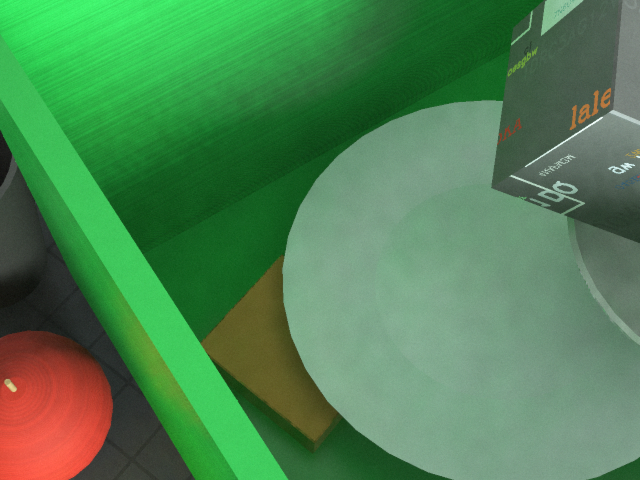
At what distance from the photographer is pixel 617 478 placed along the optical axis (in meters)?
0.44

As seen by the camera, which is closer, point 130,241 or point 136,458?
point 130,241

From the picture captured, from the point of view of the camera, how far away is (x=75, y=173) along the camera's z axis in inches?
9.97

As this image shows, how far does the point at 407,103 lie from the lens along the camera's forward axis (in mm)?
524

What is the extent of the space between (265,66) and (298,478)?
191 mm

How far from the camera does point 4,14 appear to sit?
0.29 m

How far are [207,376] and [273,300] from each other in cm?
21.8

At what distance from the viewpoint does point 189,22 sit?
1.146 ft

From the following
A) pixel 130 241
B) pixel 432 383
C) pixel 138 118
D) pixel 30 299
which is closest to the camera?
pixel 130 241

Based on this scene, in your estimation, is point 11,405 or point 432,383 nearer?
point 11,405

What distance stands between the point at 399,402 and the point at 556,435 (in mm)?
69

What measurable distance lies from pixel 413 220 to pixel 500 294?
2.31 inches

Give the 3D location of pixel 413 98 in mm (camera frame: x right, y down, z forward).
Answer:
(53, -80, 524)

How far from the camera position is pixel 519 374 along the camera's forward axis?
42.6cm

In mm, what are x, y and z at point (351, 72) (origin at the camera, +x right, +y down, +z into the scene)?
(15, -82, 456)

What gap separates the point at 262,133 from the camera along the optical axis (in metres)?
0.45

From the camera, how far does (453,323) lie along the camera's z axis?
0.44 meters

